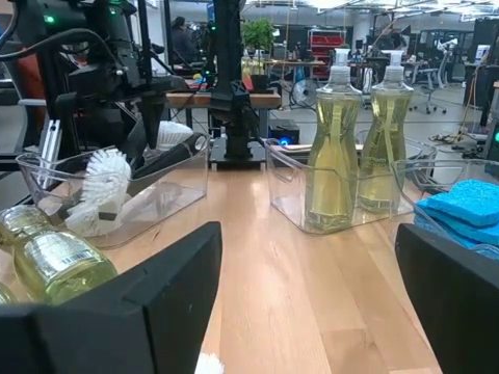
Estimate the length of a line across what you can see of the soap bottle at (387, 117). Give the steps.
Physical size ≈ 24.8 cm
Opposite edges: (375, 212), (397, 51)
Size in pixels = √((397 - 375)² + (212 - 51)²) = 162 px
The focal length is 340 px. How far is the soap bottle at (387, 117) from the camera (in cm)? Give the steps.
Distance from the camera = focal length · physical size / size in pixels = 340 · 24.8 / 162 = 52.0 cm
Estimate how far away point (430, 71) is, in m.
4.415
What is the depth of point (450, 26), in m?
4.242
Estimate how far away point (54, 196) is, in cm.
42.9
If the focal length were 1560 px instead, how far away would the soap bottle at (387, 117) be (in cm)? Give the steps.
Distance from the camera = focal length · physical size / size in pixels = 1560 · 24.8 / 162 = 238.8 cm
